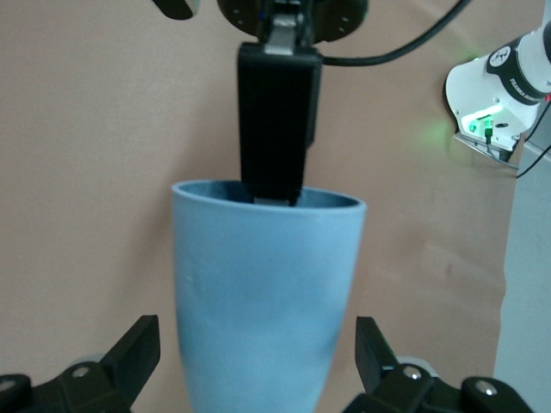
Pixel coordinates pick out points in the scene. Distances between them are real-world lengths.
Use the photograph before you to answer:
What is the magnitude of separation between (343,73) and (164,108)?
0.33 metres

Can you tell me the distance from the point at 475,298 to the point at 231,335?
2.307 feet

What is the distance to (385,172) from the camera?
62.3cm

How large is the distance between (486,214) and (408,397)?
2.444ft

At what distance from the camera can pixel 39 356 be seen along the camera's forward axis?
39.9 cm

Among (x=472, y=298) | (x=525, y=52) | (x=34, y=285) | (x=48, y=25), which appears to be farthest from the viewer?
(x=472, y=298)

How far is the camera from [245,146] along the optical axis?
0.457ft

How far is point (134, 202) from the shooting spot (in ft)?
1.50

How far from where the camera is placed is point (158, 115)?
48.3 centimetres

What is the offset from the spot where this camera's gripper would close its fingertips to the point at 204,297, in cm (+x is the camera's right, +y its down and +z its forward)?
(-1.6, -3.1, -4.5)

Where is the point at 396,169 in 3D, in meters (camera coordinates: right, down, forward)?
(0.225, -0.077, 0.633)

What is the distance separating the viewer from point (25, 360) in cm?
39.4

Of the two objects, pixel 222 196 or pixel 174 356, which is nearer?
pixel 222 196

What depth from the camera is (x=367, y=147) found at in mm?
614

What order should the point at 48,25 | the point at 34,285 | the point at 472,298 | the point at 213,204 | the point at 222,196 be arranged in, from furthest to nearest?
1. the point at 472,298
2. the point at 48,25
3. the point at 34,285
4. the point at 222,196
5. the point at 213,204

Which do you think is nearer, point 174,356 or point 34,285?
point 34,285

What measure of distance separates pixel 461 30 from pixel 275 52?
2.727 ft

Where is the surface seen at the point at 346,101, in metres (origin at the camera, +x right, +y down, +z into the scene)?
(0.125, -0.198, 0.608)

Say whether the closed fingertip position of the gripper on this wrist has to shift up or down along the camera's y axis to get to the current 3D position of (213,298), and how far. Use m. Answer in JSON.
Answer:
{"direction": "up", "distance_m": 0.031}

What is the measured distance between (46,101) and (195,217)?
0.44 meters

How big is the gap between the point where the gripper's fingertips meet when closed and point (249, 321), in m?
0.05

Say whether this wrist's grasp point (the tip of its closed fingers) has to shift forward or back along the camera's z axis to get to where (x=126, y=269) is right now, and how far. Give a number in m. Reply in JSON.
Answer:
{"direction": "forward", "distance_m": 0.281}

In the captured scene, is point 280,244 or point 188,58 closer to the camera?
point 280,244

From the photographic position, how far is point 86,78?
45.2 centimetres

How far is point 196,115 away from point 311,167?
7.95 inches

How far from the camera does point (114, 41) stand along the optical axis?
0.47 metres

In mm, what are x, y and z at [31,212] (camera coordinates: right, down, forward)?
(-308, 3, 413)
